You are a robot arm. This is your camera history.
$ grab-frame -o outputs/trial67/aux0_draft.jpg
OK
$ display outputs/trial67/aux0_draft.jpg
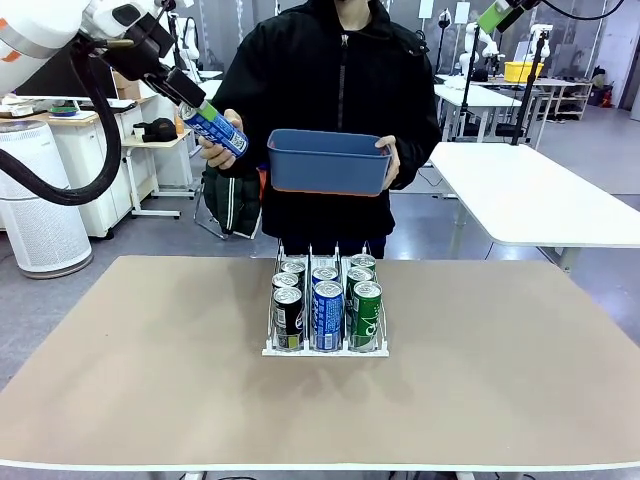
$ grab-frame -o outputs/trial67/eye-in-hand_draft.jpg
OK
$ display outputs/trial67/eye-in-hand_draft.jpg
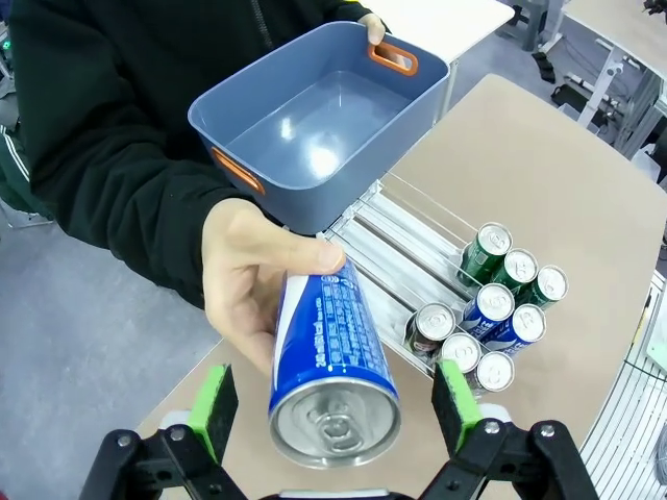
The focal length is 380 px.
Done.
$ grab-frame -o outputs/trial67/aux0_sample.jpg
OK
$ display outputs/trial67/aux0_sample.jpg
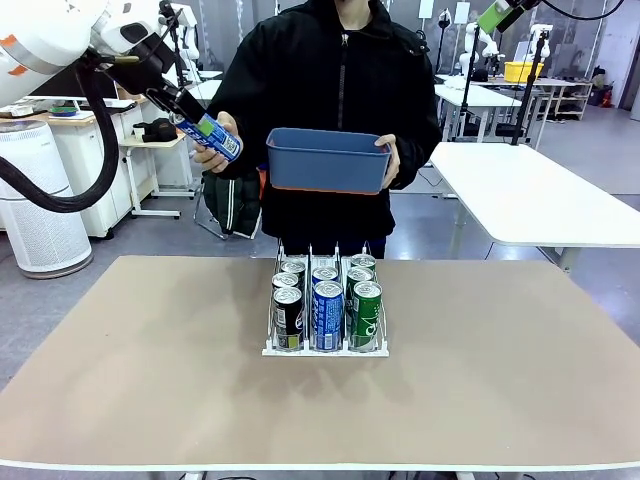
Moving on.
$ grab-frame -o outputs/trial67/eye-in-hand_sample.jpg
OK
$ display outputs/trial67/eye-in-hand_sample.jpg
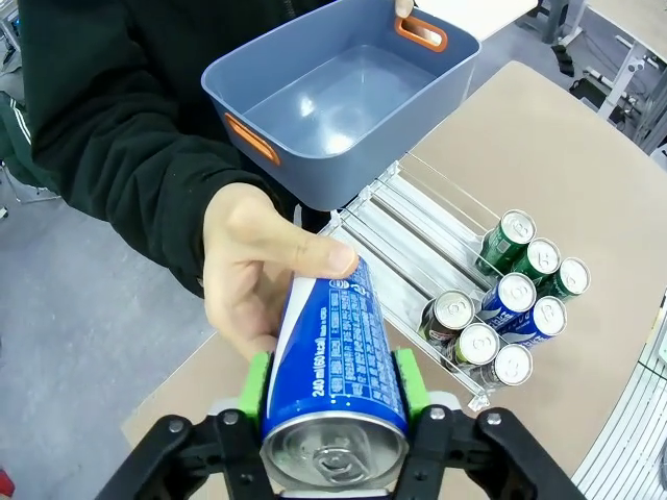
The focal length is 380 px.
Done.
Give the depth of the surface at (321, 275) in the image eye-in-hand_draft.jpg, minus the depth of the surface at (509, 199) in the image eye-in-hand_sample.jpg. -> -45.0 cm
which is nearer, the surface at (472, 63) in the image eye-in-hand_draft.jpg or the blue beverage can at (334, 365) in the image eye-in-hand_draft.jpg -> The blue beverage can at (334, 365) in the image eye-in-hand_draft.jpg
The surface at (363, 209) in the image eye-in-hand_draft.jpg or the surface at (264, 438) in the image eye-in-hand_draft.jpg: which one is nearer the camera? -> The surface at (264, 438) in the image eye-in-hand_draft.jpg
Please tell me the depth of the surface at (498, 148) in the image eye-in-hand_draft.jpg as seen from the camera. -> 74.3 cm
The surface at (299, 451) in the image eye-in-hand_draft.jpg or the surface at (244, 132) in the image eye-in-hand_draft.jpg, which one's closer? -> The surface at (299, 451) in the image eye-in-hand_draft.jpg
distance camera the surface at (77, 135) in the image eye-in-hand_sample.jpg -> 32.7 cm
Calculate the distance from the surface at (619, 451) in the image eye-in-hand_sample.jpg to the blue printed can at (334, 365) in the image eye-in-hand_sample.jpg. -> 83.6 cm
